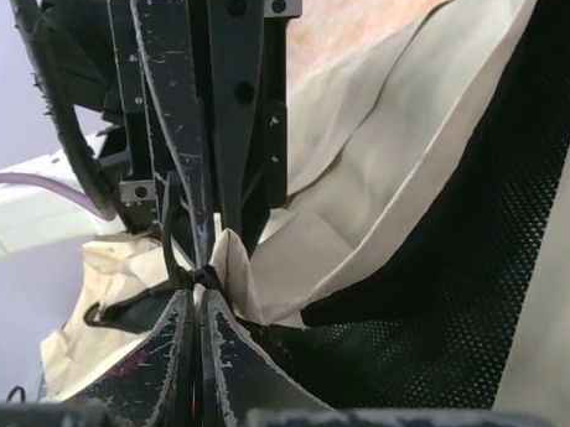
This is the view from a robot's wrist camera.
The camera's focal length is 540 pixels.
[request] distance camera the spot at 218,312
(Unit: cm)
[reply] 11.9
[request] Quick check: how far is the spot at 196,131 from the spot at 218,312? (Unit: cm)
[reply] 9.6
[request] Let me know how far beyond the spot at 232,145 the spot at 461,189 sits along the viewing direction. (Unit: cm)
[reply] 4.1
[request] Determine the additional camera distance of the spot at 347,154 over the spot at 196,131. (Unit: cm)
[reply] 12.5
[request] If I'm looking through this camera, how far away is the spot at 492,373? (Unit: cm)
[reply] 18.8
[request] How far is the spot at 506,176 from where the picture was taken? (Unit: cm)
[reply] 22.4
